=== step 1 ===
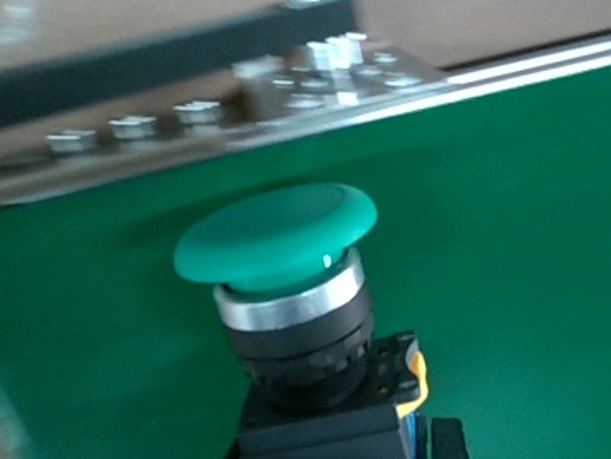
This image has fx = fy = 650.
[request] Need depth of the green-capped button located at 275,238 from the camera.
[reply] Its depth is about 12.3 centimeters.
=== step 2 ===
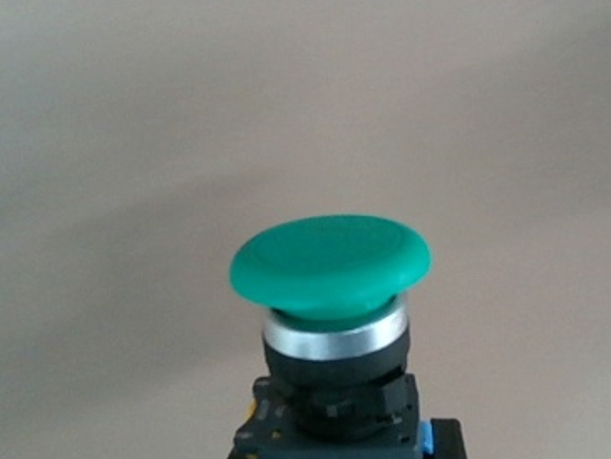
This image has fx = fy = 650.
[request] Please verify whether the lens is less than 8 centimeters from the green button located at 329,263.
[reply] no
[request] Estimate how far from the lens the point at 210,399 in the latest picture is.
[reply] 31.9 centimeters, roughly.
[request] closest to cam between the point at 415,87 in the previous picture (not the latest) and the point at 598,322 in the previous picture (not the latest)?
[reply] The point at 415,87 in the previous picture (not the latest), I think.
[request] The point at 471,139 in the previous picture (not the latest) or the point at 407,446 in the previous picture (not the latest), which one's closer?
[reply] The point at 407,446 in the previous picture (not the latest) is nearer the lens.
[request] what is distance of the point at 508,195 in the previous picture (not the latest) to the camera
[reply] The point at 508,195 in the previous picture (not the latest) sits about 16.4 centimeters away.
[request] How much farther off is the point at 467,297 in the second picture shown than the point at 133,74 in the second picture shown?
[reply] The point at 467,297 in the second picture shown is 5.0 centimeters farther back.
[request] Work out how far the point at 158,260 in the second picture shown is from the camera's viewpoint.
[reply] 28.6 centimeters from the camera.
